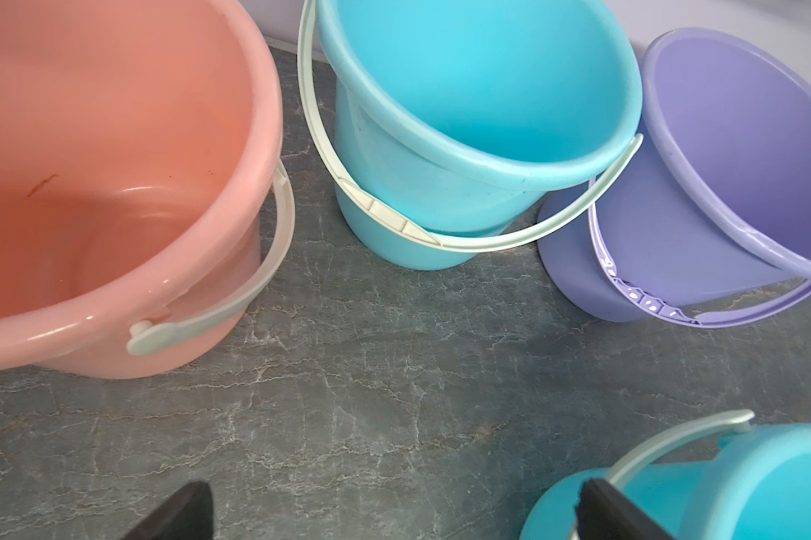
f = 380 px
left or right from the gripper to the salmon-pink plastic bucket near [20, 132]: Left.
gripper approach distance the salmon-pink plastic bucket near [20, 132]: 7.8 in.
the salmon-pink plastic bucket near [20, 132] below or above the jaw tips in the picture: Above.
